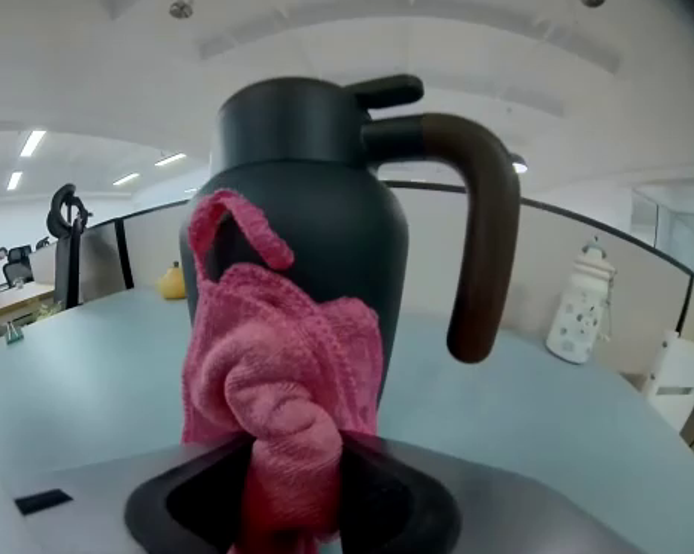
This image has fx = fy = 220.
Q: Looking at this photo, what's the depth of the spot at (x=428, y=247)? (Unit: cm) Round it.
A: 43 cm.
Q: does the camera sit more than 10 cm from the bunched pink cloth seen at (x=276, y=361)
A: No.
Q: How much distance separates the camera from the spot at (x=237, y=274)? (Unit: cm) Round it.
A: 9 cm.
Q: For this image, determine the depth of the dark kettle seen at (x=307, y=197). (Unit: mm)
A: 83 mm.
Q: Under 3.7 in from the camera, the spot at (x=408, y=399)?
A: No.
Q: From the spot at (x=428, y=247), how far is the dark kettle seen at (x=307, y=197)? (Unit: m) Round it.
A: 0.38 m.
